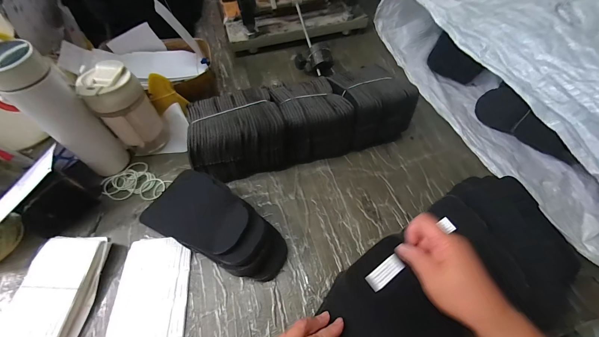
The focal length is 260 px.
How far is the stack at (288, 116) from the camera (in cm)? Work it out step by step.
Opposite edges: (187, 146), (418, 92)
Actual size ≈ 44.2 cm
Apparent size = √((418 - 187)² + (146 - 92)²) = 237 px
Distance = focal length × actual size / apparent size = 260 × 44.2 / 237 = 48.5 cm
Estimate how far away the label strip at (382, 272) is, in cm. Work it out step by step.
Opposite edges: (370, 286), (400, 259)
Actual size ≈ 5.0 cm
Apparent size = √((400 - 370)² + (286 - 259)²) = 40 px
Distance = focal length × actual size / apparent size = 260 × 5.0 / 40 = 32.5 cm
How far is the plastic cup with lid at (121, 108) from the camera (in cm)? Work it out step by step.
Opposite edges: (90, 68), (164, 145)
Actual size ≈ 18.7 cm
Apparent size = √((164 - 90)² + (145 - 68)²) = 107 px
Distance = focal length × actual size / apparent size = 260 × 18.7 / 107 = 45.4 cm
